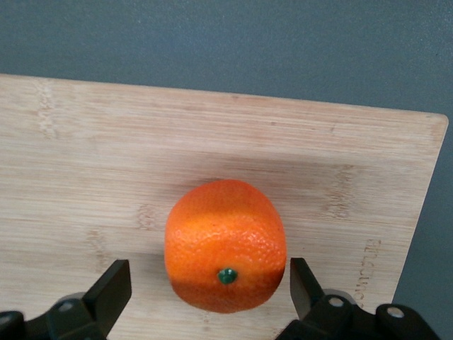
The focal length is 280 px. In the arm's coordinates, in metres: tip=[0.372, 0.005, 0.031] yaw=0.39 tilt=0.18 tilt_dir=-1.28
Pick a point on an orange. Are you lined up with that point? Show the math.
Orange: at (225, 244)
Going straight down, the gripper lands at: (211, 276)
Error right in the image ≈ 0.010 m
Error up in the image ≈ 0.040 m
Image right, in the arm's axes = (cos(yaw), sin(yaw)) = (cos(0.39), sin(0.39)) = (0.925, 0.380)
Image up, in the arm's axes = (-sin(yaw), cos(yaw)) = (-0.380, 0.925)
Move = error right * image right + error up * image up = 0.010 * (0.925, 0.380) + 0.040 * (-0.380, 0.925) = (-0.006, 0.041) m
Target = tip + move = (0.372, 0.005) + (-0.006, 0.041) = (0.366, 0.046) m
Length of the move = sqrt((-0.006)^2 + 0.041^2) = 0.041 m
Lined up (within 0.02 m)? 0.041 >= 0.02, so no
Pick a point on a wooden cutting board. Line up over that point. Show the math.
Wooden cutting board: at (100, 159)
Going straight down, the gripper lands at: (211, 276)
Error right in the image ≈ -0.068 m
Error up in the image ≈ 0.068 m
Image right, in the arm's axes = (cos(yaw), sin(yaw)) = (cos(0.39), sin(0.39)) = (0.925, 0.380)
Image up, in the arm's axes = (-sin(yaw), cos(yaw)) = (-0.380, 0.925)
Move = error right * image right + error up * image up = -0.068 * (0.925, 0.380) + 0.068 * (-0.380, 0.925) = (-0.089, 0.037) m
Target = tip + move = (0.372, 0.005) + (-0.089, 0.037) = (0.283, 0.042) m
Length of the move = sqrt((-0.089)^2 + 0.037^2) = 0.096 m
Already lined up (within 0.02 m)? 0.096 >= 0.02, so no
